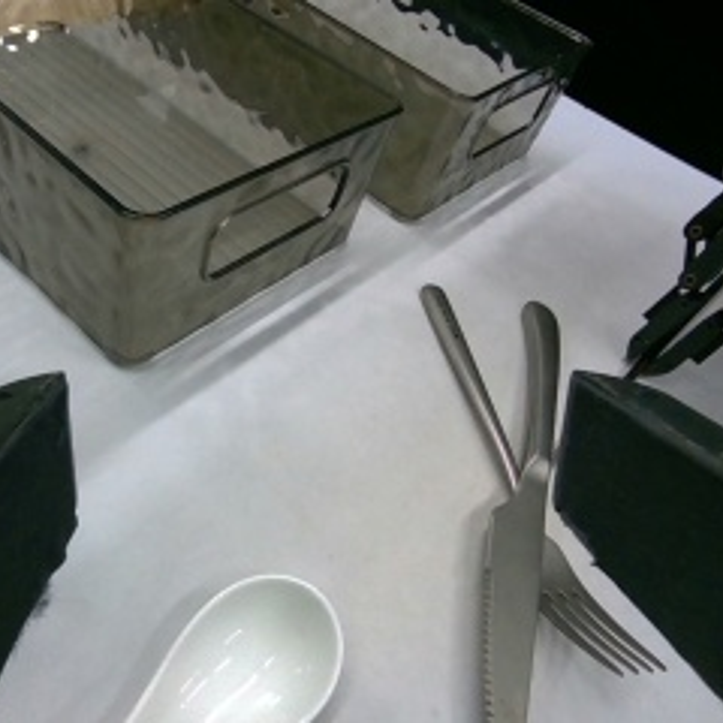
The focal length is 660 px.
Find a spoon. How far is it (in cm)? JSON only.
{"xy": [248, 670], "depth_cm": 19.6}
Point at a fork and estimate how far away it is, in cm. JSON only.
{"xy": [573, 610], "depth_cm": 23.0}
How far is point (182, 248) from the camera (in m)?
0.224
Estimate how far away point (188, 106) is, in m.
0.379
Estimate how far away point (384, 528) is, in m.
0.237
